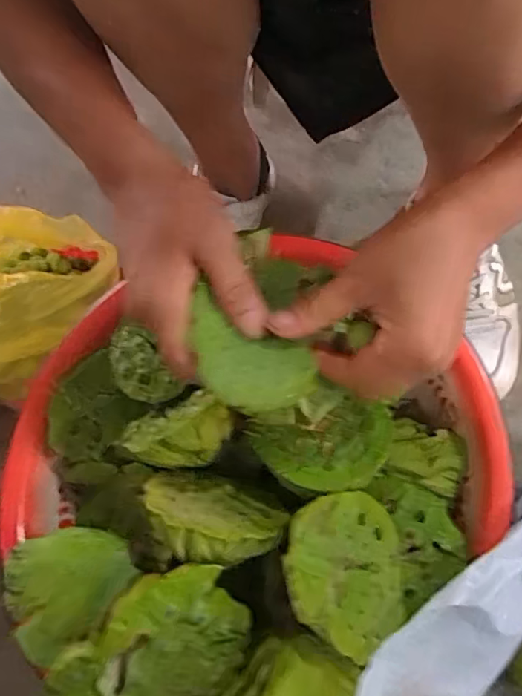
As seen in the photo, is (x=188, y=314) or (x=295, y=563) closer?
(x=188, y=314)

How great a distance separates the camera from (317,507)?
317 mm

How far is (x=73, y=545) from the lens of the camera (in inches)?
14.01

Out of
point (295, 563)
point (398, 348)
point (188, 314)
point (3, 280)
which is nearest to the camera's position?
point (398, 348)

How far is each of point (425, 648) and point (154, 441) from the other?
0.626 ft

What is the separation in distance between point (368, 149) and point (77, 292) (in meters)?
0.368

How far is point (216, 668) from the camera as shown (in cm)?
33.0

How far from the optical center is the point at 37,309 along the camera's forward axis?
0.460 m

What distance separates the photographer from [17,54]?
31.2 cm

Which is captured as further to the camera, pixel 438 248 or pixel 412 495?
pixel 412 495

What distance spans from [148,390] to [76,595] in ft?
0.421

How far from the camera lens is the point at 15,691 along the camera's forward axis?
46.6 cm

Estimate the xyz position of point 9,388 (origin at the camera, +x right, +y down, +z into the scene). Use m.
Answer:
(-0.218, 0.030, 0.497)

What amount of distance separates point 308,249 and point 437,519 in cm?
20.4

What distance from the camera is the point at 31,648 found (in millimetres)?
333

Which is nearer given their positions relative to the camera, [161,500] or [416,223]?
[416,223]

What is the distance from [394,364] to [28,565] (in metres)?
0.254

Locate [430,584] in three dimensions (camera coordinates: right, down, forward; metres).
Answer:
(0.113, 0.150, 0.337)

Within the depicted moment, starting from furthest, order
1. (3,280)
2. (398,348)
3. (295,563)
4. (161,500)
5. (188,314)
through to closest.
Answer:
(3,280)
(161,500)
(295,563)
(188,314)
(398,348)

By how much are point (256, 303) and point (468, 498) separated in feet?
0.746

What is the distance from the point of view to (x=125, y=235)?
0.929 ft

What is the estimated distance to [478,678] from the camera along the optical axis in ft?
0.976

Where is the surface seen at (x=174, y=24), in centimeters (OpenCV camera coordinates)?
(-4.8, -18.6, 28.0)
